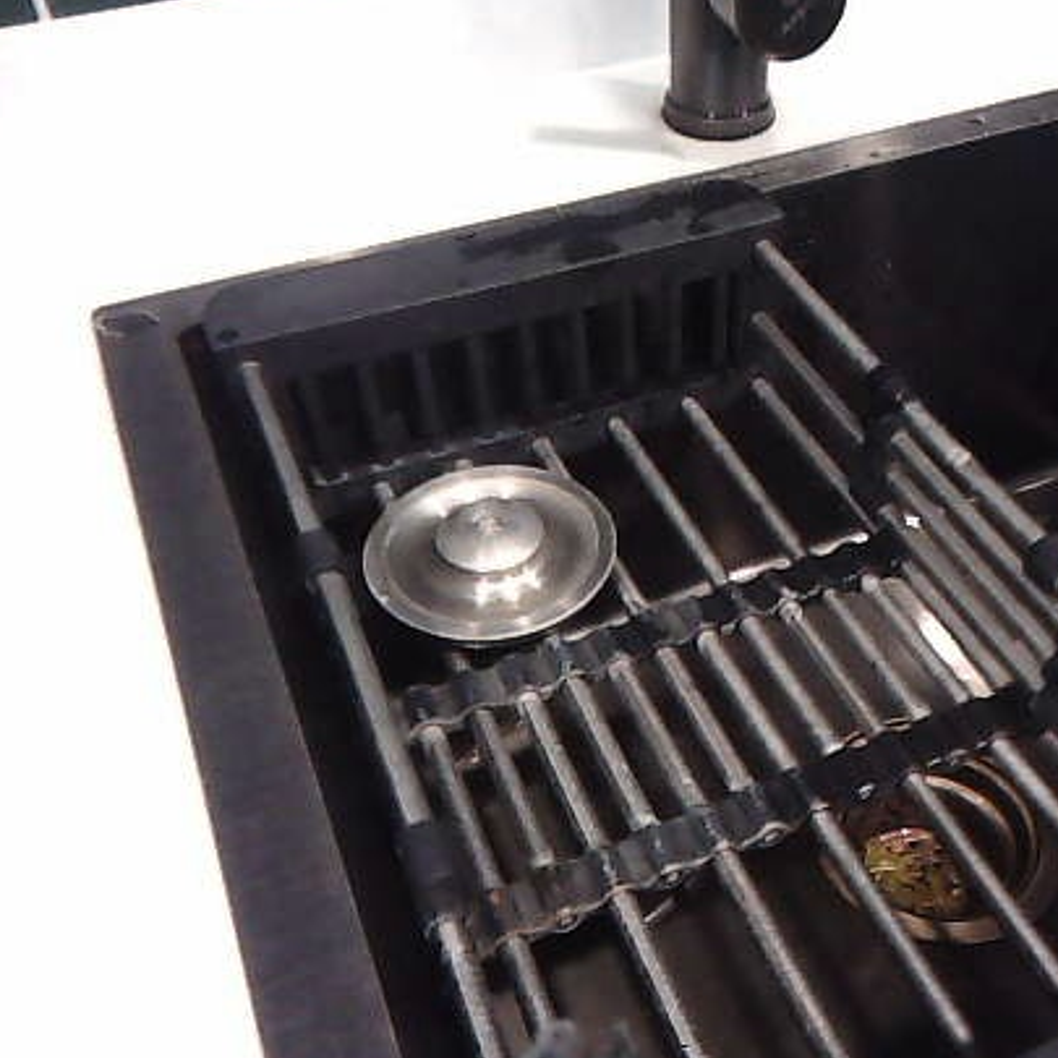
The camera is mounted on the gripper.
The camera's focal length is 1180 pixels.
- the round silver disc @ (492, 552) aperture needed: 3.4 inches
- camera depth of the round silver disc @ (492, 552): 15.8 inches
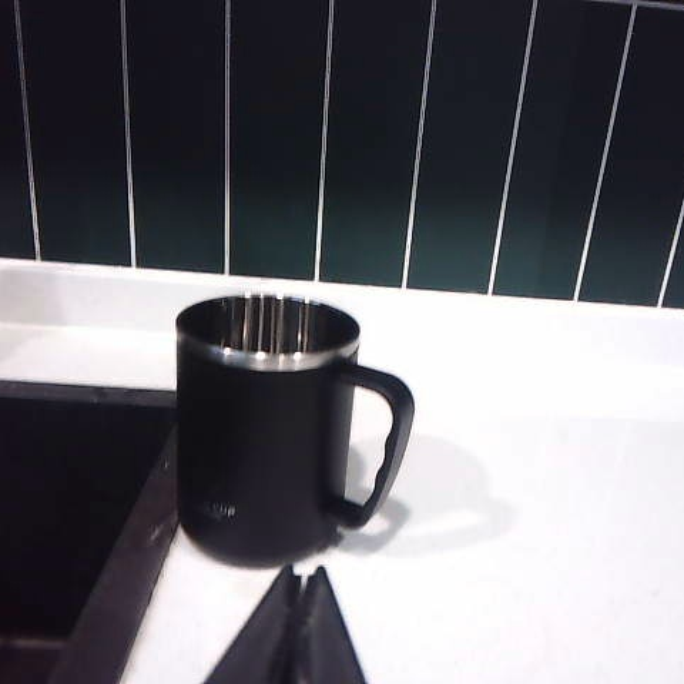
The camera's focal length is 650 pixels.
- the dark mug @ (270, 374) aperture needed: 4.1 inches
- camera depth of the dark mug @ (270, 374): 10.5 inches
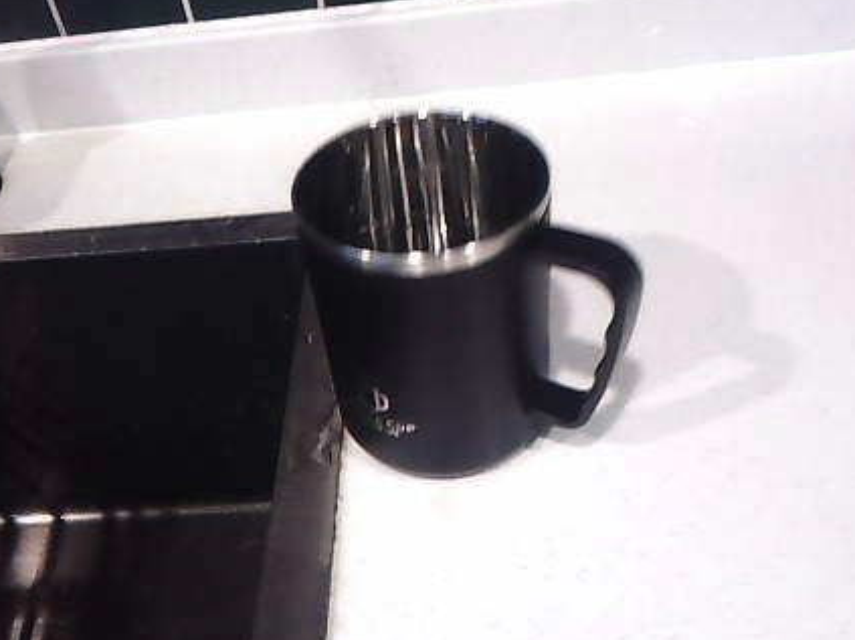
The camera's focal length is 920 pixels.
- camera depth of the dark mug @ (427, 313): 11.2 inches
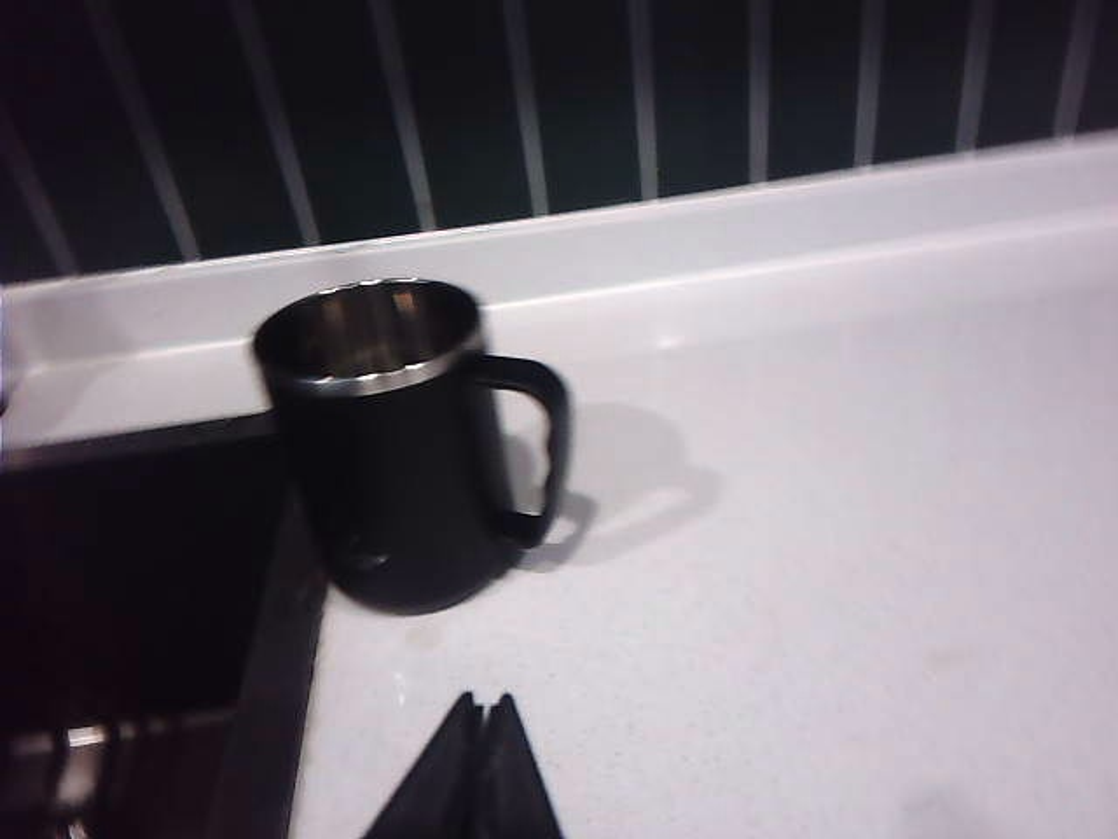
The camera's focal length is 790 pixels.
- camera depth of the dark mug @ (381, 380): 10.2 inches
